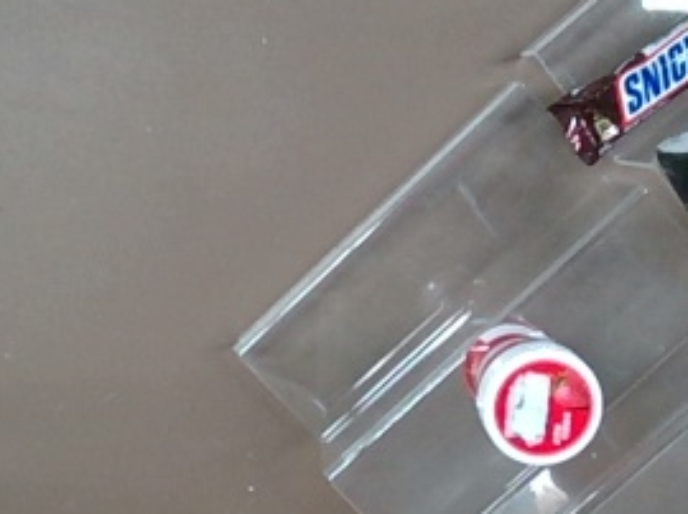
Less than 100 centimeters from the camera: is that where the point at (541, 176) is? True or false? true
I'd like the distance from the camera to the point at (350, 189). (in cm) 60.4 centimeters
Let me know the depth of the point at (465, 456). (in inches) 23.1 inches
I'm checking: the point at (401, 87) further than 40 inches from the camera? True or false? false
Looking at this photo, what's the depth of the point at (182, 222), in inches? 23.9 inches
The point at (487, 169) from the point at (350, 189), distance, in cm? 8.2 centimeters
